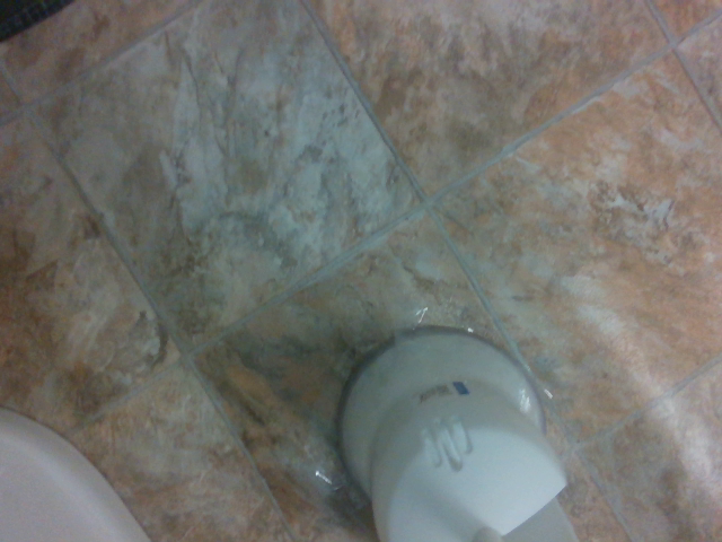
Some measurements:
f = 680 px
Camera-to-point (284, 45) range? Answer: 0.455 m
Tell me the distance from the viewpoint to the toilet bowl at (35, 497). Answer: 0.456 m
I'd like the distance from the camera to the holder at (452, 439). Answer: 0.316 m
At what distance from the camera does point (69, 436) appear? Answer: 0.477 m
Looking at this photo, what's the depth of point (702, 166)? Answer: 0.463 m
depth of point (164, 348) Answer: 0.472 m
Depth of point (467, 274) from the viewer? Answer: 0.468 m
